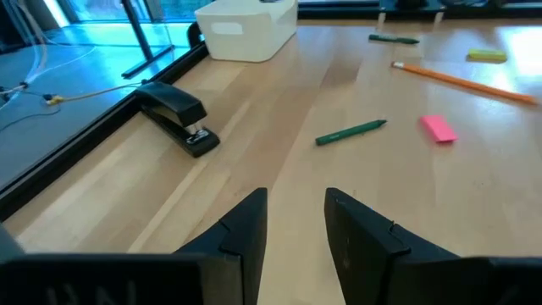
| the orange pencil L/R of the gripper | right |
| jaw tips to the green pen at column 337, row 135 forward along the gripper's pointing direction | 194 millimetres |
| fingertip-to-pink eraser lateral offset | 167 millimetres right |
| gripper lateral delta to the green pen at column 337, row 135 | 59 millimetres right |
| required vertical fingertip shift to the orange pencil, wrist frame | 9 millimetres up |
